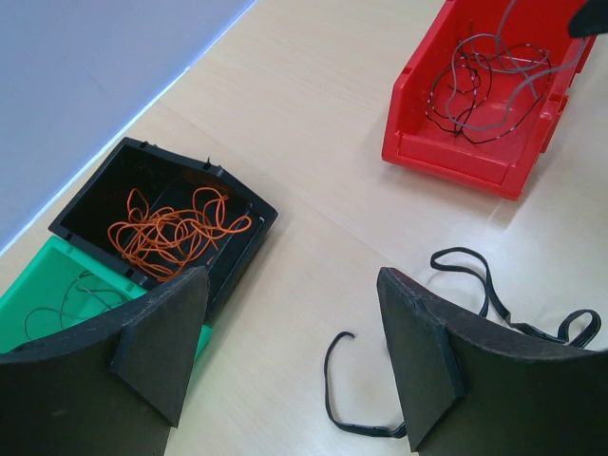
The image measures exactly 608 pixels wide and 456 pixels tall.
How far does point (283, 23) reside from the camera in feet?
1.687

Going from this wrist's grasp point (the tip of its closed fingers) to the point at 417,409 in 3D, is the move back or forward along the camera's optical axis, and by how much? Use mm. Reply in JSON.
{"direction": "back", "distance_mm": 48}

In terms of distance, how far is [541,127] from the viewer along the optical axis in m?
0.267

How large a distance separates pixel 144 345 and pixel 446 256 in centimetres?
27.4

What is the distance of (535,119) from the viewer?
1.121 ft

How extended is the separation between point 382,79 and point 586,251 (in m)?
0.265

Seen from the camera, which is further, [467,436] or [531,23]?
[531,23]

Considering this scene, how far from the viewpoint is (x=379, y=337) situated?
0.997 ft

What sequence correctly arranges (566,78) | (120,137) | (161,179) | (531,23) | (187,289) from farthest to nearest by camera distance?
(120,137) → (161,179) → (531,23) → (566,78) → (187,289)

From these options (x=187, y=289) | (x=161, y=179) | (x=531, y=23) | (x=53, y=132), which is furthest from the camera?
(x=53, y=132)

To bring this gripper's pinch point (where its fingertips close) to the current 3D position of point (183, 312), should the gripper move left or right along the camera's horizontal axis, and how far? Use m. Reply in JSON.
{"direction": "left", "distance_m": 0.035}

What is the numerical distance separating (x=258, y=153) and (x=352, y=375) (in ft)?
0.853

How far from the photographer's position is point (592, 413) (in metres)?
0.044

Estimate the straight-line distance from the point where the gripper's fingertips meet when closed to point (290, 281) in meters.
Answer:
0.201

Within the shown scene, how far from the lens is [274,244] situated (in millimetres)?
370

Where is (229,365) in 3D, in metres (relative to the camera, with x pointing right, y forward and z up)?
(-0.069, 0.331, -0.118)

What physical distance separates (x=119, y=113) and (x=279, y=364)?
0.411 metres

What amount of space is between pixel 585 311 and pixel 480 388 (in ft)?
0.877

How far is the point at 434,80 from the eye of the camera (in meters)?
0.349

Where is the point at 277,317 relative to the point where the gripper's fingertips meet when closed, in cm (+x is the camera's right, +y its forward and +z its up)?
(-2.0, 18.7, -6.0)

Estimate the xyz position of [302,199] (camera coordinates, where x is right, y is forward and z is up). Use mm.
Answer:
(-4, 383, 35)

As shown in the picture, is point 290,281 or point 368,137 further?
point 368,137

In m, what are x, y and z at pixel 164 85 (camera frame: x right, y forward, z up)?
(-0.204, 0.531, 0.213)

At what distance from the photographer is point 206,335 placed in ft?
1.052

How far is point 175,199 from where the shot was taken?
42.4 cm

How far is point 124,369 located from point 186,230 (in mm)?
326

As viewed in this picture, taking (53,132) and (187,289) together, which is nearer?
(187,289)
